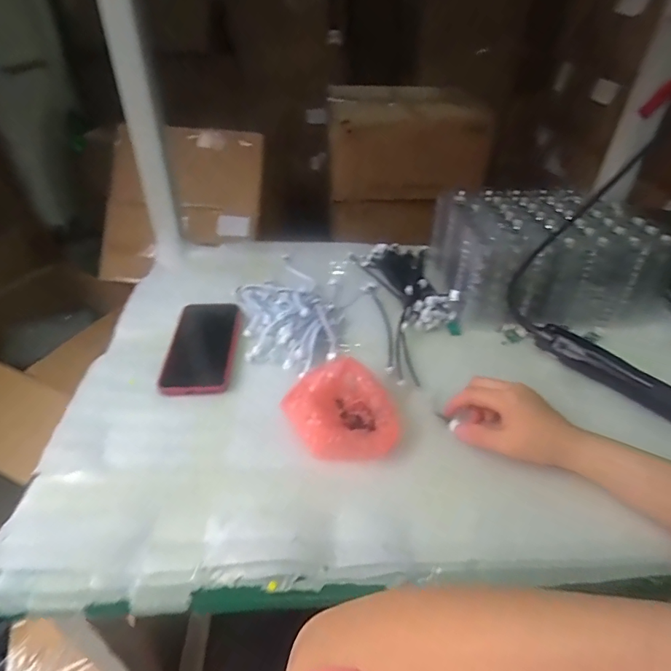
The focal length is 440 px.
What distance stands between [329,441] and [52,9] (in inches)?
94.26

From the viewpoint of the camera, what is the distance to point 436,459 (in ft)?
1.441

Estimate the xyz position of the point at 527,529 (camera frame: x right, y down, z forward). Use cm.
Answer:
(17.4, 17.5, 40.0)

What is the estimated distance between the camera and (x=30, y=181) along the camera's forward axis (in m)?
1.943

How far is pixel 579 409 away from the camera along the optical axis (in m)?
0.532

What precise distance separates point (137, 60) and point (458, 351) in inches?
22.89

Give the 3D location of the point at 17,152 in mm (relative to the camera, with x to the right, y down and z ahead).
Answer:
(-1349, -778, 1888)

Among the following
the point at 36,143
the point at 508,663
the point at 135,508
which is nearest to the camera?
the point at 508,663

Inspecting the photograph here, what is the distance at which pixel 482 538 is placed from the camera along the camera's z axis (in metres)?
0.394

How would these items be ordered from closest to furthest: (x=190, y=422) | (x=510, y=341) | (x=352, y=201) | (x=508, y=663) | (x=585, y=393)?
(x=508, y=663) → (x=190, y=422) → (x=585, y=393) → (x=510, y=341) → (x=352, y=201)

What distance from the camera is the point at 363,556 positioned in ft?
1.224

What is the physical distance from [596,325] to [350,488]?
0.435m

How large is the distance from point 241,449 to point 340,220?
1471 mm

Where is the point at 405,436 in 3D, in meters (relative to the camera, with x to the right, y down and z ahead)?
(0.071, 0.103, 0.449)

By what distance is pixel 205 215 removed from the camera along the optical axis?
1.442m

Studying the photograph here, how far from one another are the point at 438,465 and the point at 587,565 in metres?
0.146

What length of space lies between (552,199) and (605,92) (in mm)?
1307

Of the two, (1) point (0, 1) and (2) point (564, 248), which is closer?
(2) point (564, 248)

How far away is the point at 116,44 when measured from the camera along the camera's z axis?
0.580m

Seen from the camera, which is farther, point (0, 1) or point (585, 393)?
point (0, 1)

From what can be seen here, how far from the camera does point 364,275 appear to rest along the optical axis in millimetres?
708

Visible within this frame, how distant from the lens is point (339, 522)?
387 millimetres

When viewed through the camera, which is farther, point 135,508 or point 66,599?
point 135,508
